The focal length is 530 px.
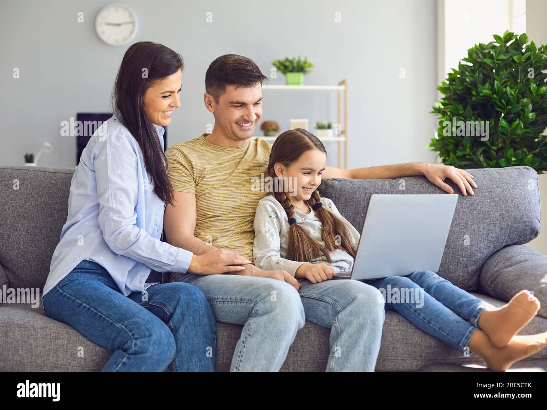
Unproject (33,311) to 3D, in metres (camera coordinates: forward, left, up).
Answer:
(1.48, 0.67, -0.30)

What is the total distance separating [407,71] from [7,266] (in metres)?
3.82

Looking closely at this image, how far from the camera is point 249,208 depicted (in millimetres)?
1729

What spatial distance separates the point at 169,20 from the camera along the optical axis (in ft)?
14.8

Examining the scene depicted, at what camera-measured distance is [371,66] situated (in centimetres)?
464

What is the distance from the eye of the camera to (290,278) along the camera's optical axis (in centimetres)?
146

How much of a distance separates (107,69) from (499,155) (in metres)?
3.35

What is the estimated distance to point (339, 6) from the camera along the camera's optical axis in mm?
4581

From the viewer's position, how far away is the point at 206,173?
173 cm

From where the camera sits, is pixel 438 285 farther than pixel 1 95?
No

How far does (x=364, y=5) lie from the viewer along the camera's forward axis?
15.1 feet

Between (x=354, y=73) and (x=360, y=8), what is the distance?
56 cm

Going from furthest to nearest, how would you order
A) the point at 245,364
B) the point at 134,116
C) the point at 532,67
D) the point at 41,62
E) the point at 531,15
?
the point at 41,62 → the point at 531,15 → the point at 532,67 → the point at 134,116 → the point at 245,364

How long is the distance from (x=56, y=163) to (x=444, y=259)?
3.71 meters

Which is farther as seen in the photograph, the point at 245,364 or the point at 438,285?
the point at 438,285

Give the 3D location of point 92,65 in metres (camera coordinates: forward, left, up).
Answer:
(4.51, 1.54, 1.18)

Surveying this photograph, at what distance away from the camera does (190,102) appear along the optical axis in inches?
179

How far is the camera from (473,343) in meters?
1.34

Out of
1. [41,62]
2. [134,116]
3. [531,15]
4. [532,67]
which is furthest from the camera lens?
[41,62]

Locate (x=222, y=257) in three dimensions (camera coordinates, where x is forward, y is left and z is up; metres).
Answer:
(1.49, 0.14, -0.15)

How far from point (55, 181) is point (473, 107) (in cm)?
180

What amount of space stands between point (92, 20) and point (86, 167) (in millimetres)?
3505

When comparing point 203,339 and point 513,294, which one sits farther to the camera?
point 513,294
